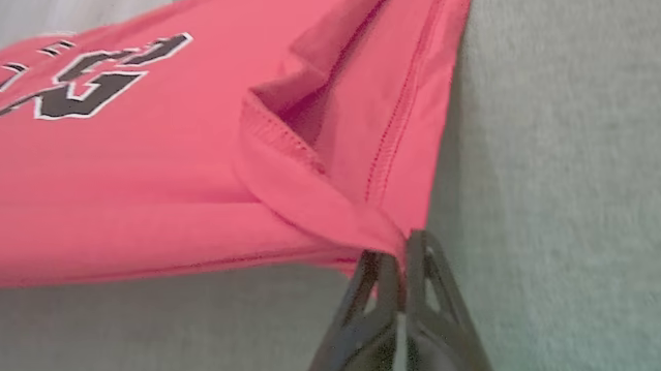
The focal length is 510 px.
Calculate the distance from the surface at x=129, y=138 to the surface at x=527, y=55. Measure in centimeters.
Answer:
16.4 centimeters
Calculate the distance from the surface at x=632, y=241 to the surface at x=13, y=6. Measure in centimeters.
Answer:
153.7 centimeters
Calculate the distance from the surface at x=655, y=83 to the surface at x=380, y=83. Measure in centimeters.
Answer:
9.9 centimeters
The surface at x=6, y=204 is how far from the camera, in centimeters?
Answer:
20.5 centimeters
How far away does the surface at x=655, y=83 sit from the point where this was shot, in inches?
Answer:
6.6 inches
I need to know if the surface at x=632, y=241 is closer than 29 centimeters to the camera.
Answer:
yes
